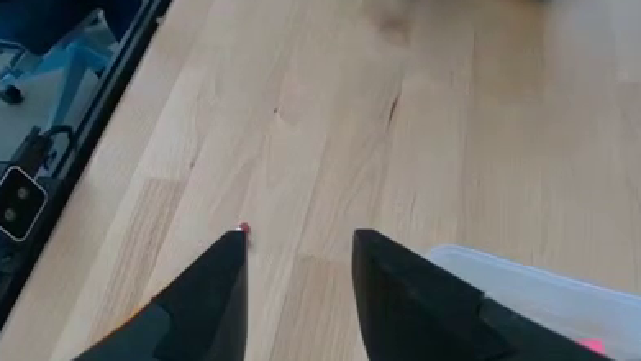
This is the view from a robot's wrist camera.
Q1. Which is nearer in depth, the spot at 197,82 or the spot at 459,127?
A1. the spot at 459,127

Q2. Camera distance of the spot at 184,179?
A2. 0.382 meters

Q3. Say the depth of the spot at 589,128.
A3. 0.361 meters

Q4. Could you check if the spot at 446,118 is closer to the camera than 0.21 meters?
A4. no

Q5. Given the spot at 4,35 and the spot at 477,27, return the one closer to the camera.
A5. the spot at 477,27

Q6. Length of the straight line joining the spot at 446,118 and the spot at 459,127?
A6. 0.011 meters

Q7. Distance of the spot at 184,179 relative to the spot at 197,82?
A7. 0.096 meters

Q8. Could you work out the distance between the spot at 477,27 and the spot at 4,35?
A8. 1.042 meters

